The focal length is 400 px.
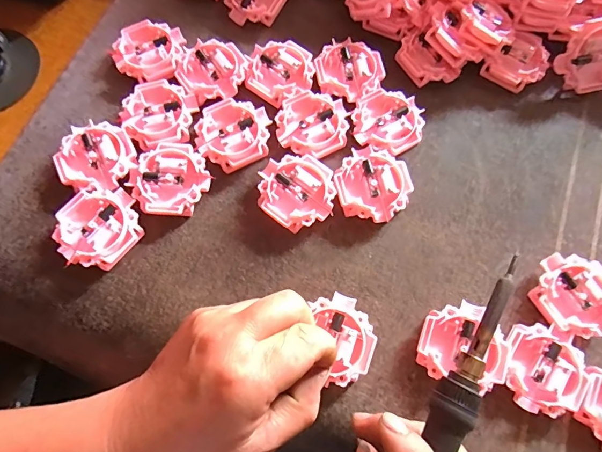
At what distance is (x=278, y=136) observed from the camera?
295mm

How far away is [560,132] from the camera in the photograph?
0.32 meters

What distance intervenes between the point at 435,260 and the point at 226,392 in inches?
6.70

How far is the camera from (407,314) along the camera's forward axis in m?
0.27

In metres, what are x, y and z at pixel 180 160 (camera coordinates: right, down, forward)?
(-0.085, -0.046, 0.280)

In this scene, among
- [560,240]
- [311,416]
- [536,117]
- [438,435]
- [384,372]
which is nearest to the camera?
[438,435]

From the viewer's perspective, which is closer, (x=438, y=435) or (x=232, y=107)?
(x=438, y=435)

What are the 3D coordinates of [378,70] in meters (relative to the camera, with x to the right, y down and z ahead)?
(0.061, -0.122, 0.312)

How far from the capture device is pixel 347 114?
0.983ft

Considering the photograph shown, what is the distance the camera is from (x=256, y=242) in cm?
27.7

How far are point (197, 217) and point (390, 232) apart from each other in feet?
0.45

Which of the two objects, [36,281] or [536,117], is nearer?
[36,281]

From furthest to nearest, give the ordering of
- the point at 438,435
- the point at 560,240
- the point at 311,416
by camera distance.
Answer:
the point at 560,240, the point at 311,416, the point at 438,435

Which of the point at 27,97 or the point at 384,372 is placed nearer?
the point at 384,372

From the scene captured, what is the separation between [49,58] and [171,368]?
279 mm

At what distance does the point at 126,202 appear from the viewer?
272 mm

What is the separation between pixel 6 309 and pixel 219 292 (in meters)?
0.15

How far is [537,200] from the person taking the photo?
0.977 ft

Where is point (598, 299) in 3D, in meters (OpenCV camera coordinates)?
(0.195, 0.048, 0.261)

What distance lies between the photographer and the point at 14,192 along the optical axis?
0.929 feet

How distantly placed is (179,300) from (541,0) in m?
0.34

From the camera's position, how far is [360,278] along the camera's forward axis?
274 mm

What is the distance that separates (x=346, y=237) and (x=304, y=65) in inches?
5.46
